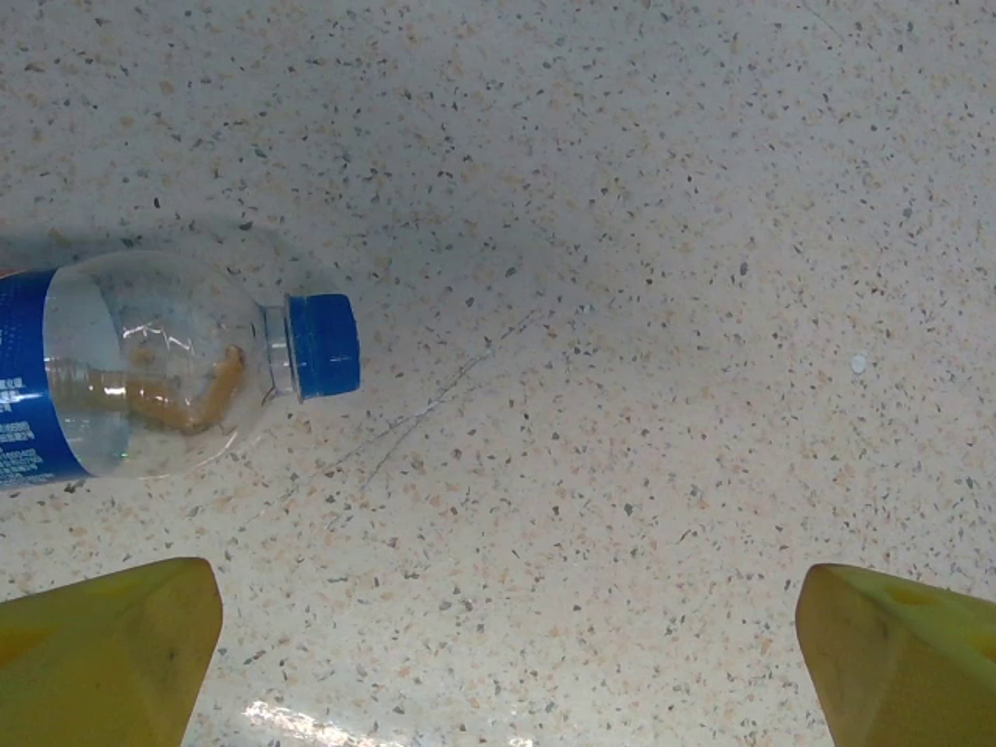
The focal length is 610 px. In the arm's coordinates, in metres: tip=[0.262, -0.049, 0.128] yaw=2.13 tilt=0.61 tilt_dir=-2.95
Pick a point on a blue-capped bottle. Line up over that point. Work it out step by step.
Blue-capped bottle: pixel (148, 374)
Where the gripper would land: (424, 503)
Offset right in the image ≈ -0.074 m
Offset up in the image ≈ 0.039 m
Image right, in the arm's axes = (cos(yaw), sin(yaw)) = (cos(2.13), sin(2.13)) = (-0.531, 0.848)
Image up, in the arm's axes = (-sin(yaw), cos(yaw)) = (-0.848, -0.531)
Move = offset right × image right + offset up × image up = -0.074 × (-0.531, 0.848) + 0.039 × (-0.848, -0.531) = (0.006, -0.083) m
Goal = tip + move = (0.262, -0.049) + (0.006, -0.083) = (0.268, -0.132) m
Distance to move = √(0.006² + (-0.083)²) = 0.083 m
Lined up to begin with (within 0.02 m)? 0.083 ≥ 0.02, so no
